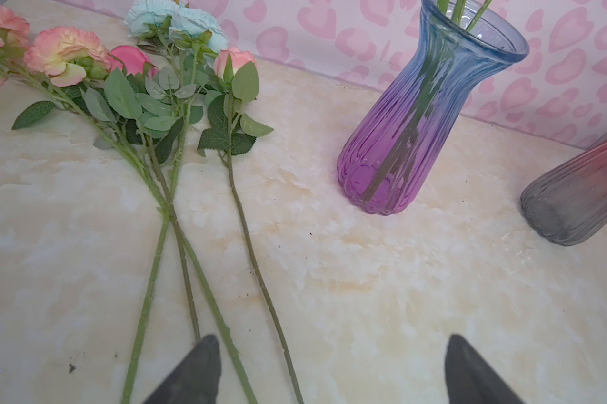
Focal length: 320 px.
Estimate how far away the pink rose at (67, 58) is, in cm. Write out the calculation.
Actual size ~ 6.1 cm
Edge pixels: (61, 27), (73, 84)
Size in the image = sqrt((73 - 61)**2 + (84 - 27)**2) = 58 px
Depth = focal length * actual size / size in the image = 320 * 6.1 / 58 = 33.7 cm
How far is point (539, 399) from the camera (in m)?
0.32
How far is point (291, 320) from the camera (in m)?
0.29
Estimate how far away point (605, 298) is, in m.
0.45
